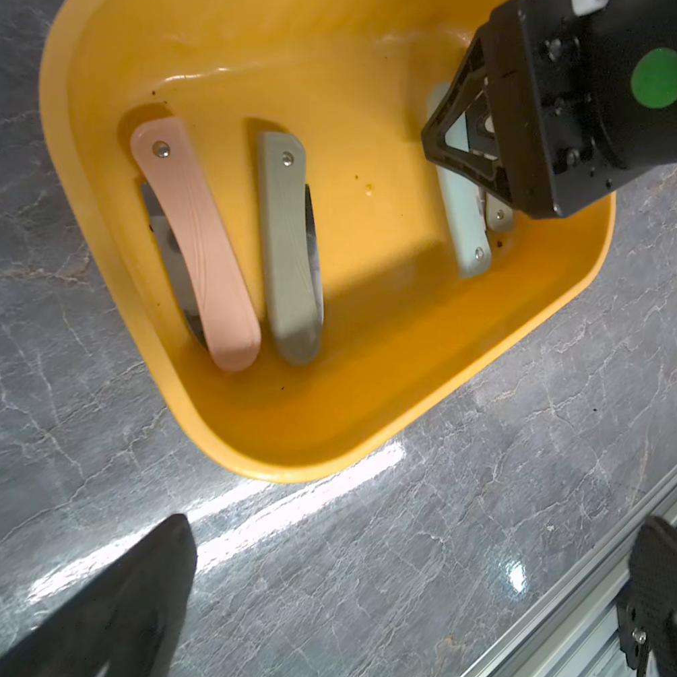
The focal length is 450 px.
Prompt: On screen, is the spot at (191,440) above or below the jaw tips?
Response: Above.

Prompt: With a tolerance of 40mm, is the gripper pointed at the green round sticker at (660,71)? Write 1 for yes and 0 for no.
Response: 0

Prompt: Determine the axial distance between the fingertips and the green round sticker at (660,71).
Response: 0.079m.

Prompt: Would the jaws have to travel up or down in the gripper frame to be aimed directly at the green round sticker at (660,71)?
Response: Up.

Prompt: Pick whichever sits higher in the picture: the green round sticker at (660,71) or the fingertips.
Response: The green round sticker at (660,71).

